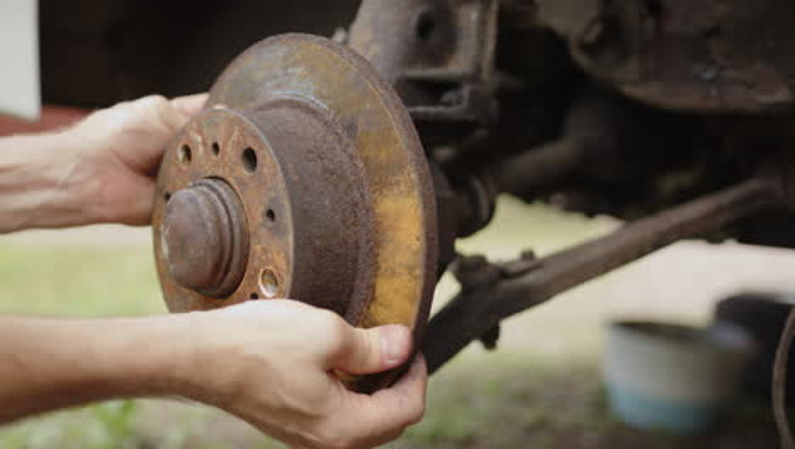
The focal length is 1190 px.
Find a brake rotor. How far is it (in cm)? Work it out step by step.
Location: (299, 191)
Edge pixels: (191, 123), (435, 279)
Span in the image = √((435 − 191)² + (279 − 123)²) = 290 px
True span ≈ 22.0 cm
Depth = focal length × true span / span in the image = 1190 × 22.0 / 290 = 90.3 cm
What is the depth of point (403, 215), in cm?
88.4
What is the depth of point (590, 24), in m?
1.155
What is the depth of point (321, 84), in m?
0.927
